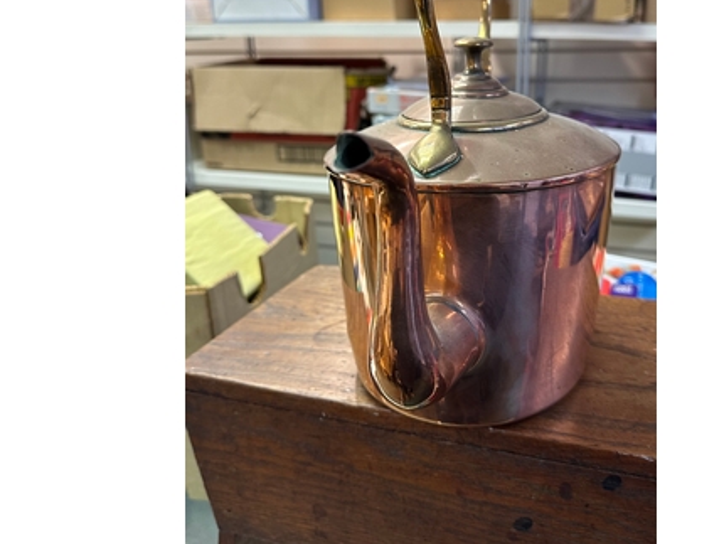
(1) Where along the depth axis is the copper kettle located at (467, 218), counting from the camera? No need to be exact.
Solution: approximately 18 in
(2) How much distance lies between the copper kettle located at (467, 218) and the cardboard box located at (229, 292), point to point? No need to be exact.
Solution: approximately 15 in
